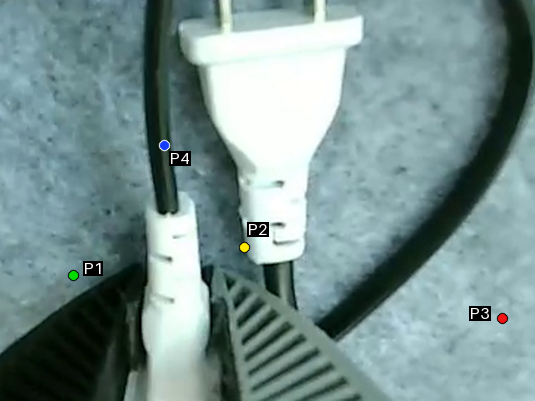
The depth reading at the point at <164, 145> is 10.7 cm.
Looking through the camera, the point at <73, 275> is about 12.9 cm away.
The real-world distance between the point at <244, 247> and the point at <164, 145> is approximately 3.5 cm.
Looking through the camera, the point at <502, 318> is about 14.5 cm away.
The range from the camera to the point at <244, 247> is 13.4 cm.
